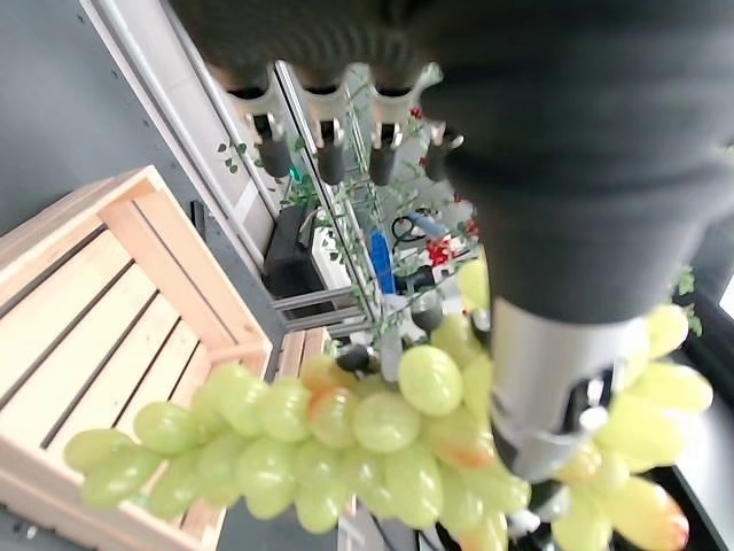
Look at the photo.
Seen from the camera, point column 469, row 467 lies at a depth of 131 millimetres.
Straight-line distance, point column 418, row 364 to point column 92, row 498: 158 millimetres.
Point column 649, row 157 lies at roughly 47 millimetres from the camera.
